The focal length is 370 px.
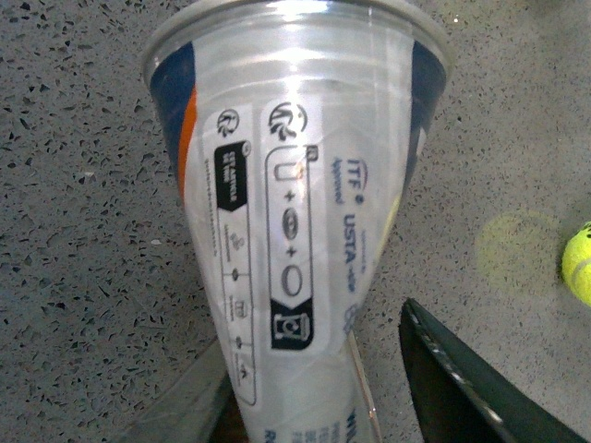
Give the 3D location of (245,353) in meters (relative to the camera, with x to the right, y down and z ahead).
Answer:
(-0.008, 0.021, 0.061)

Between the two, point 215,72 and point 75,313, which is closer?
point 215,72

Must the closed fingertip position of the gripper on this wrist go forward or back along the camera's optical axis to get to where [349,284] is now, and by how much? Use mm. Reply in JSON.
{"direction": "back", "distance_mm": 40}

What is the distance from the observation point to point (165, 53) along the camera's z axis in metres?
0.066

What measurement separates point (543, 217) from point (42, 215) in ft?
0.923

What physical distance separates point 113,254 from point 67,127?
4.3 centimetres

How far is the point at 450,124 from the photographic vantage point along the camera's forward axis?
20.2 cm

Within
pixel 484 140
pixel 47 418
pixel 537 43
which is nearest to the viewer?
pixel 47 418

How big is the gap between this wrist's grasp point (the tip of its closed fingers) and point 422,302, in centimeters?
11.2

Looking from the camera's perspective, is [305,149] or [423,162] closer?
[305,149]

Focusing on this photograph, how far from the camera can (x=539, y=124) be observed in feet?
0.805

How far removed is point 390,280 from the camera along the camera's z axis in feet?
0.598

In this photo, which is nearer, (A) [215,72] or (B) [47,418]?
(A) [215,72]

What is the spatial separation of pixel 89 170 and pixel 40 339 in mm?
55

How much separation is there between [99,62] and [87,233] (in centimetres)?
5.6

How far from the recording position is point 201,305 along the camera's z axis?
0.137 m

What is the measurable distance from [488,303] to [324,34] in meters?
0.211

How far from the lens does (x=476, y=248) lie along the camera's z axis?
21.4cm

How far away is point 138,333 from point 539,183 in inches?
10.16

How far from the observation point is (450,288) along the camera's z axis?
0.204m

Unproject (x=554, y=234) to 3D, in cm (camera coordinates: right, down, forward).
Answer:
(18.1, 0.6, 25.5)

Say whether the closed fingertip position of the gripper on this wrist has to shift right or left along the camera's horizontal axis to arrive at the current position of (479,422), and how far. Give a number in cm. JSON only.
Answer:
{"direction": "right", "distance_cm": 2.4}

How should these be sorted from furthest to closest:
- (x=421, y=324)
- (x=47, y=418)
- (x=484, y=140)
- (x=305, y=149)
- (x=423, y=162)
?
1. (x=484, y=140)
2. (x=423, y=162)
3. (x=47, y=418)
4. (x=421, y=324)
5. (x=305, y=149)

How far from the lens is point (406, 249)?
188 mm

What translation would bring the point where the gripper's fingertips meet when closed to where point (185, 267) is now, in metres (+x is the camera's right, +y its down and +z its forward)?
(-0.048, -0.008, 0.033)

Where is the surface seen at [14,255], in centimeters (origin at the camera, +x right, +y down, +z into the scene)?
(-8.4, 0.9, 10.9)

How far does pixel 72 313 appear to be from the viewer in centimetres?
11.7
